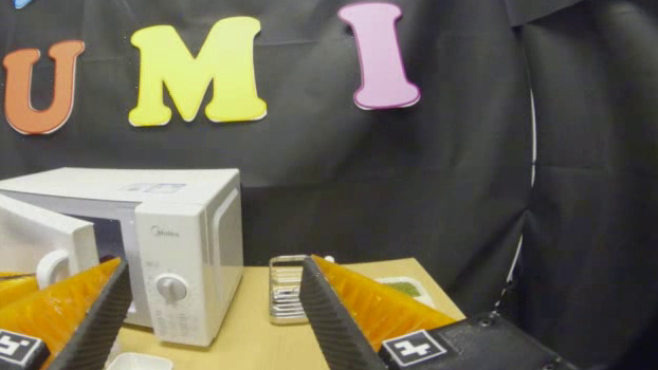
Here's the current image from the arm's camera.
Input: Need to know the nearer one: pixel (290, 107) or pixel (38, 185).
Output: Pixel (38, 185)
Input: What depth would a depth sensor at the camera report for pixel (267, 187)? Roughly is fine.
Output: 82 cm
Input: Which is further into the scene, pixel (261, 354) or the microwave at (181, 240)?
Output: Pixel (261, 354)
